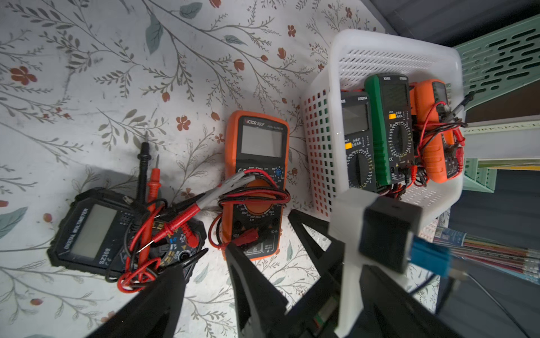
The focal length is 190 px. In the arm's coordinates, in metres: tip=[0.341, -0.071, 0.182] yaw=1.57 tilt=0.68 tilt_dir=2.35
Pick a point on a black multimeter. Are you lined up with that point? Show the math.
Black multimeter: at (88, 234)
Where the gripper would land if it went straight down: (204, 210)
Gap right in the image ≈ -0.103 m
Gap up in the image ≈ -0.002 m
Image right, in the arm's axes = (cos(yaw), sin(yaw)) = (cos(1.57), sin(1.57)) = (0.001, 1.000)
Image up, in the arm's axes = (-sin(yaw), cos(yaw)) = (-1.000, 0.001)
Move = gap right × image right + gap up × image up = -0.103 × (0.001, 1.000) + (-0.002) × (-1.000, 0.001) = (0.002, -0.103) m
Target = tip + move = (0.341, -0.071) + (0.002, -0.103) = (0.343, -0.174) m
Distance to move = √(0.002² + (-0.103)²) = 0.103 m
Lined up (within 0.02 m)? 0.103 ≥ 0.02, so no
